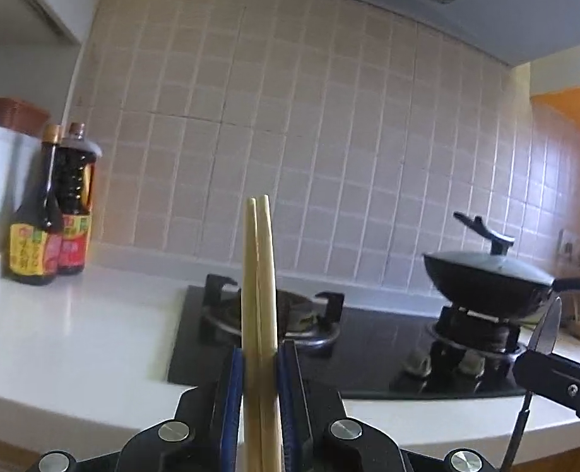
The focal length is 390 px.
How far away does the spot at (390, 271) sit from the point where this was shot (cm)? Around 94.8 cm.
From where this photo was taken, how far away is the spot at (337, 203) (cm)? Around 90.5 cm.
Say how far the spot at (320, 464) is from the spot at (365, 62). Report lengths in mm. Around 965 mm.
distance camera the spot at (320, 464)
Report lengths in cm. Around 7.2 cm.
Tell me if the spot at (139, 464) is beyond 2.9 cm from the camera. Yes.
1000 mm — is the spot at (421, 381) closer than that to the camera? Yes.
